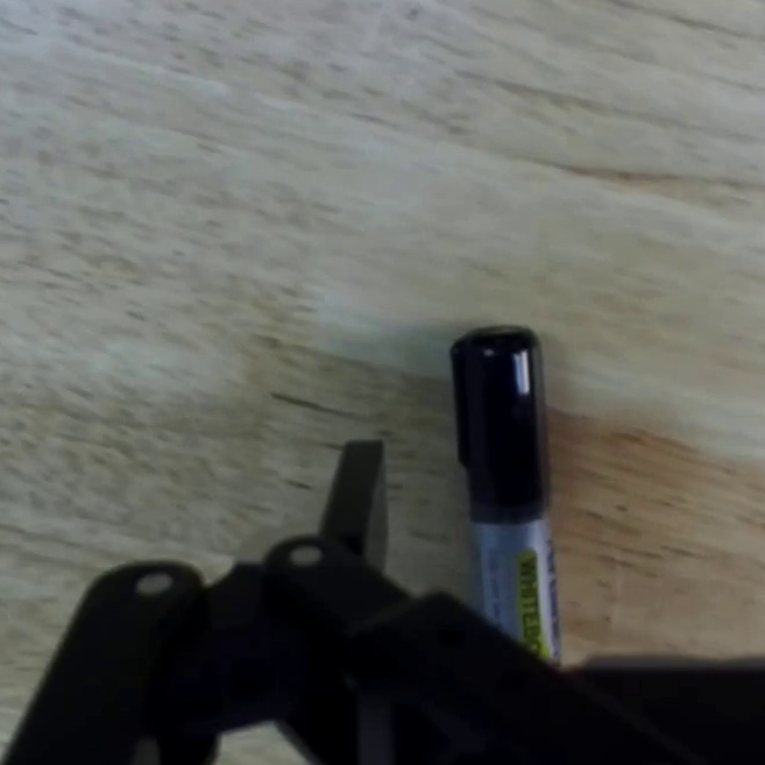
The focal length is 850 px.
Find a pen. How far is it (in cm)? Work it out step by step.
Location: (507, 427)
Edge pixels: (468, 496), (544, 490)
Apparent size = √((544 - 468)² + (496 - 490)²) = 76 px
Real size ≈ 1.6 cm
Depth = focal length × real size / apparent size = 850 × 1.6 / 76 = 17.9 cm
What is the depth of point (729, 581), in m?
0.197
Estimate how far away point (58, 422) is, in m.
0.192
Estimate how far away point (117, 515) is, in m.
0.196
